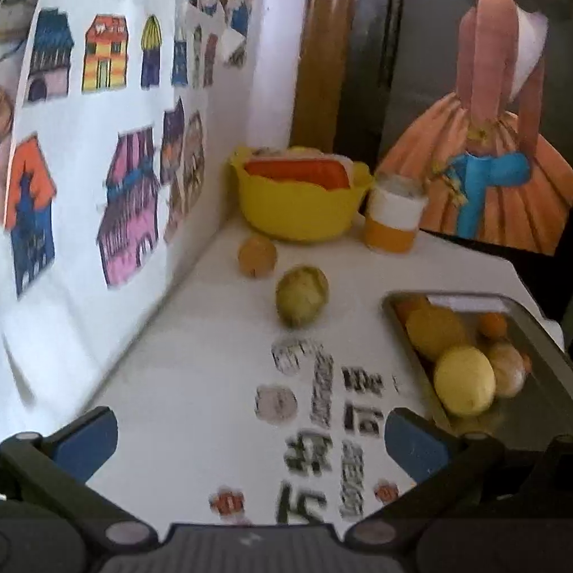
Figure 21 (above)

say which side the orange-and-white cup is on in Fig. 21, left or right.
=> right
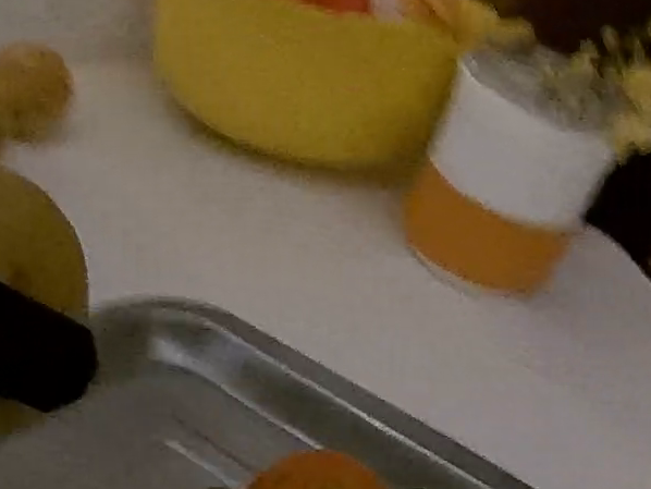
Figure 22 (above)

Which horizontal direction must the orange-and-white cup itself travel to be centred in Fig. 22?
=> left
